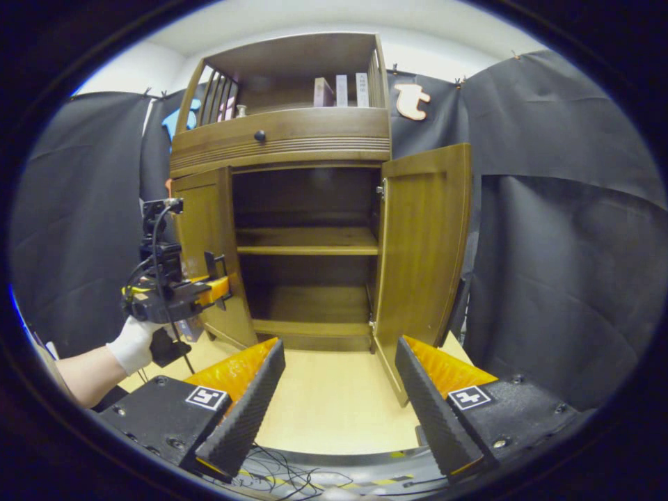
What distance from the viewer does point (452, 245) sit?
23.0cm

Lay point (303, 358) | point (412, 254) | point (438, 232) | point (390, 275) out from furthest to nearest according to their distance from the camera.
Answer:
point (303, 358) > point (390, 275) > point (412, 254) > point (438, 232)

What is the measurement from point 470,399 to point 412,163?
0.340 m

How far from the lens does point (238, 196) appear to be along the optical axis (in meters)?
0.806

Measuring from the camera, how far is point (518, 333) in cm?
58.1

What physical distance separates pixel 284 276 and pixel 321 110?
29.19 inches

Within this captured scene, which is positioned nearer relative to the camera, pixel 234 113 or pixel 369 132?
pixel 369 132

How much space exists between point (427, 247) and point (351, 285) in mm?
665

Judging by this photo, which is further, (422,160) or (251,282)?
(251,282)

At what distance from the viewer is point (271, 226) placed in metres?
0.788

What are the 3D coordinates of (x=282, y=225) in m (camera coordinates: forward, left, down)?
(0.800, 0.189, -0.107)

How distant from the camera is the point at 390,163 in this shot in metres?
0.401

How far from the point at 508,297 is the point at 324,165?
89.6 cm

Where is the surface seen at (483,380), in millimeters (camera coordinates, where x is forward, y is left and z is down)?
(71, -73, 72)

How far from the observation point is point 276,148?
1.402 ft

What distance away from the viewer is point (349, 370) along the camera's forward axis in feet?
1.773

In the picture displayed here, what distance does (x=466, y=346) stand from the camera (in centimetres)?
97.5
